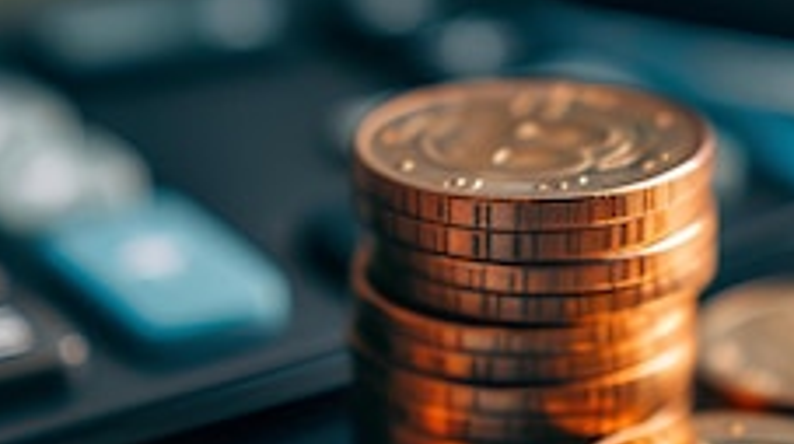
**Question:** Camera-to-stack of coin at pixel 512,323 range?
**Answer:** 200 mm from the camera.

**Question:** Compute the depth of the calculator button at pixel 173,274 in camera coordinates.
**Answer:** Its depth is about 220 mm.

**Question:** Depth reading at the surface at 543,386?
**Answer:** It's 201 mm away.

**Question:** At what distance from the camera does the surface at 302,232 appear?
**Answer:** The depth is 231 mm.

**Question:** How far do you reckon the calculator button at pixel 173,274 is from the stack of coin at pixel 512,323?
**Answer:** I get 30 mm.

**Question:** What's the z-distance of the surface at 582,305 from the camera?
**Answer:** I'd estimate 199 mm.

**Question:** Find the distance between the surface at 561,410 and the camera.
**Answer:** The camera is 202 mm from the surface at 561,410.

